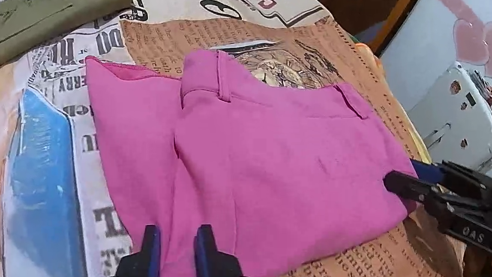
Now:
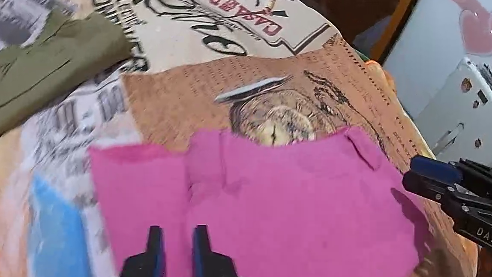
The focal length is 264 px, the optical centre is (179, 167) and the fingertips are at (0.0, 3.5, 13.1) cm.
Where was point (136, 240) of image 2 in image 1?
[124, 142]
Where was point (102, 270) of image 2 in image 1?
[86, 166]
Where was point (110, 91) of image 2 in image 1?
[109, 32]
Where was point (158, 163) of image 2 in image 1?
[153, 80]
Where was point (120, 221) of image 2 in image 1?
[111, 125]
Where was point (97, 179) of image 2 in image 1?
[91, 88]
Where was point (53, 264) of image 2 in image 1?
[33, 165]
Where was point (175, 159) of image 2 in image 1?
[170, 80]
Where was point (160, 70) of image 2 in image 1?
[158, 22]
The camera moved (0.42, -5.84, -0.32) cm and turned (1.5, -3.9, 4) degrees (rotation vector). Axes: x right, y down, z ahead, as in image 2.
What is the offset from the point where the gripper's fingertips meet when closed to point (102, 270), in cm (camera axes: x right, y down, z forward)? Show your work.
Same point in image 1: (86, 166)
Lens distortion: too large to triangulate
Depth by eye ≈ 15.9 cm
Right of the camera ≈ -5.1 cm
Down from the camera ≈ 6.8 cm
From the fingertips = (right, down, depth) − fingertips = (-5.1, 6.8, 15.9) − (0.0, 3.5, 13.1) = (-5.1, 3.3, 2.8) cm
Between the fingers? no
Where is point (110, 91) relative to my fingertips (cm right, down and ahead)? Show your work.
Same point in image 1: (109, 32)
Lens distortion: too large to triangulate
Depth by eye ≈ 28.9 cm
Right of the camera ≈ -7.9 cm
Down from the camera ≈ -8.8 cm
From the fingertips = (right, down, depth) − fingertips = (-7.9, -8.8, 28.9) − (0.0, 3.5, 13.1) = (-7.9, -12.3, 15.8) cm
Between the fingers? no
